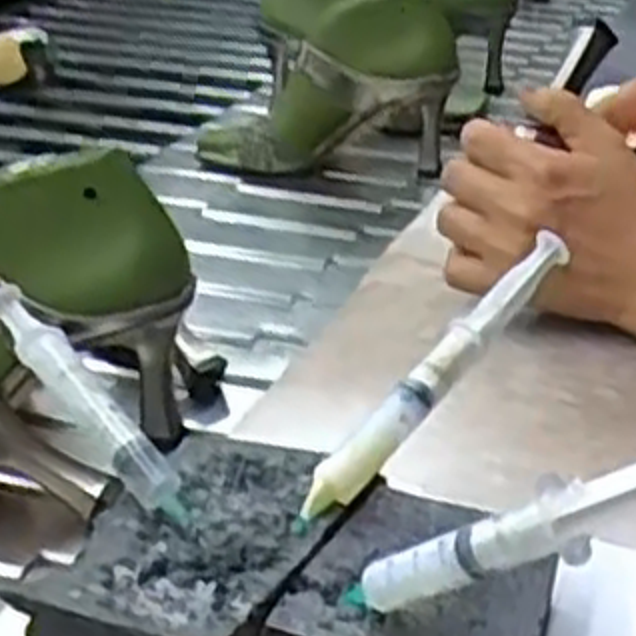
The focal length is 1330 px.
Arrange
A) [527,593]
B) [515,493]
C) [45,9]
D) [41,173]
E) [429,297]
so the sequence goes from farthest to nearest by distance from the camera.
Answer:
[45,9] > [429,297] > [41,173] > [515,493] > [527,593]

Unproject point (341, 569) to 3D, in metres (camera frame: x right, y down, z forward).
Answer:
(0.008, 0.087, 0.458)

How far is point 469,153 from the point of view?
69.4cm

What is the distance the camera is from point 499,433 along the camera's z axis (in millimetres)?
602

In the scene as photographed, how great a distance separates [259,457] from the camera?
0.524m

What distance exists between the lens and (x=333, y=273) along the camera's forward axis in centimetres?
92.9

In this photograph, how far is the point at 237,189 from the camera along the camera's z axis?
107.7 cm

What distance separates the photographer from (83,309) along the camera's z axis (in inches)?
26.45

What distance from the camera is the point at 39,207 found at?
0.668 metres

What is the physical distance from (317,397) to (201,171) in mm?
509

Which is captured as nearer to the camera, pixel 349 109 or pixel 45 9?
pixel 349 109

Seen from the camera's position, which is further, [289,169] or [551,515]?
[289,169]

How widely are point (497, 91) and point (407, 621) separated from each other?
962mm

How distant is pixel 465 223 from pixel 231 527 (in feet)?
0.868

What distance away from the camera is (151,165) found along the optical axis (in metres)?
1.161

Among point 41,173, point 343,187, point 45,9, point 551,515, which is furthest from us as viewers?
point 45,9

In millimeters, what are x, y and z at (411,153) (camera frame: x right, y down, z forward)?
(81, -142, 1156)

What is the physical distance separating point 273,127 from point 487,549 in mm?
778

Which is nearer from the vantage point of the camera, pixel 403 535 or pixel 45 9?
pixel 403 535

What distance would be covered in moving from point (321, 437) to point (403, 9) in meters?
0.529

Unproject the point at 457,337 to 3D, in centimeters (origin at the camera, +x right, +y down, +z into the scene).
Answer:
(5.3, 0.7, 50.3)

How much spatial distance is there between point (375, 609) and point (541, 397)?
0.235 m

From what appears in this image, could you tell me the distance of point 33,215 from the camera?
669mm
